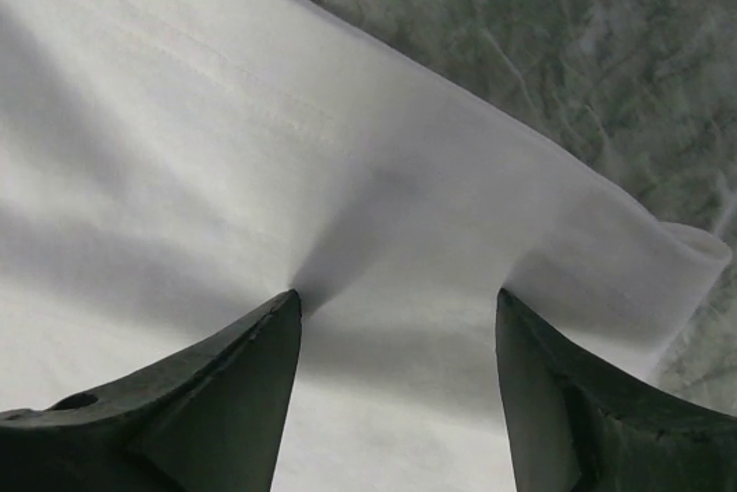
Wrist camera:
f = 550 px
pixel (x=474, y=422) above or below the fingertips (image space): Below.
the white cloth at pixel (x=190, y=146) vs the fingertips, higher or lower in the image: Higher.
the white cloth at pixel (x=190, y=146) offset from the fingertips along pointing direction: 2.2 cm.
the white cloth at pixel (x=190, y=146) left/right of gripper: Left.
